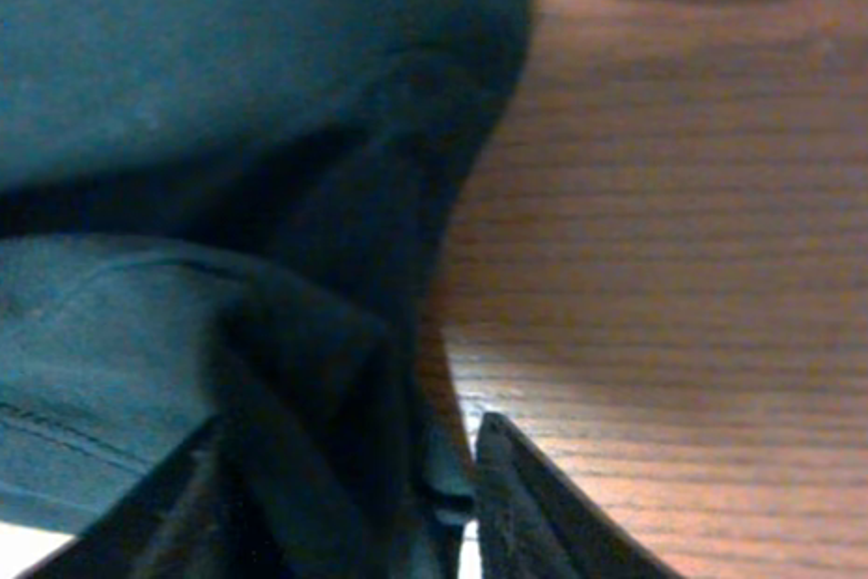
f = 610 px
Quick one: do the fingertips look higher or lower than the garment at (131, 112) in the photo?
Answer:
lower
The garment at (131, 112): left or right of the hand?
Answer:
left
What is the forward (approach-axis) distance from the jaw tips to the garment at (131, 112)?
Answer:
49 mm
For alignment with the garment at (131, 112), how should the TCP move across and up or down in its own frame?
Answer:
45 mm left / 44 mm up
